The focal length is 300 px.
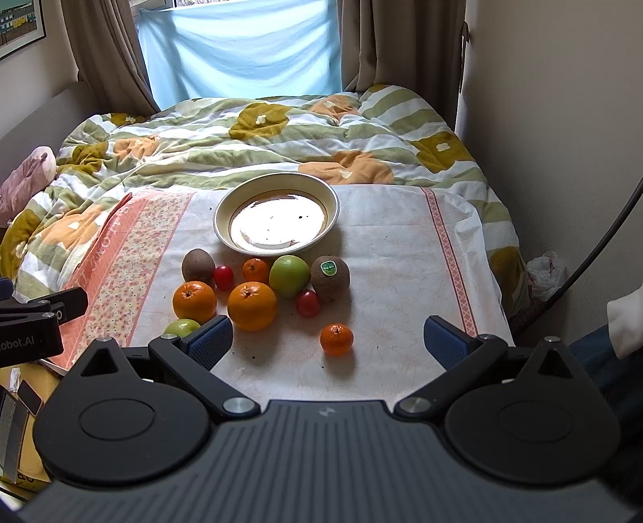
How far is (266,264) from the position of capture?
40.0 cm

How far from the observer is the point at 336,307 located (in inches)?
15.00

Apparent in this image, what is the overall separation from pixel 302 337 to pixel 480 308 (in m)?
0.238

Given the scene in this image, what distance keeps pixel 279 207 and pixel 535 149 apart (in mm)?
884

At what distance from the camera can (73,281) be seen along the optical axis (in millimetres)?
368

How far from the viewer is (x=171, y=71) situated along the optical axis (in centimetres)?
140.6

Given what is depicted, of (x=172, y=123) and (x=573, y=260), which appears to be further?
(x=172, y=123)

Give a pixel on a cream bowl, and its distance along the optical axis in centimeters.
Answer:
(330, 201), 49.1 centimeters

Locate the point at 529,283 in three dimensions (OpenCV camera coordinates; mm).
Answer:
(599, 106, 724)

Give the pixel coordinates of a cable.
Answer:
(603, 241)

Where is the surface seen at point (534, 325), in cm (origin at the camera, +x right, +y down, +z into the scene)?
(70.6, 26.4, 80.4)

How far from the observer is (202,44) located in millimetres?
1316

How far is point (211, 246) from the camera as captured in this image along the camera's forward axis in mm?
464

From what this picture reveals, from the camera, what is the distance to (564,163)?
2.144 ft

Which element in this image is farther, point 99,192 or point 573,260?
point 99,192

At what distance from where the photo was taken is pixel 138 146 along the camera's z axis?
42.18 inches

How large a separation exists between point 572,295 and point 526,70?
77.0cm

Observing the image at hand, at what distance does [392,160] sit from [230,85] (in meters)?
1.173

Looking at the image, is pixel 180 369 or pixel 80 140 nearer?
pixel 180 369
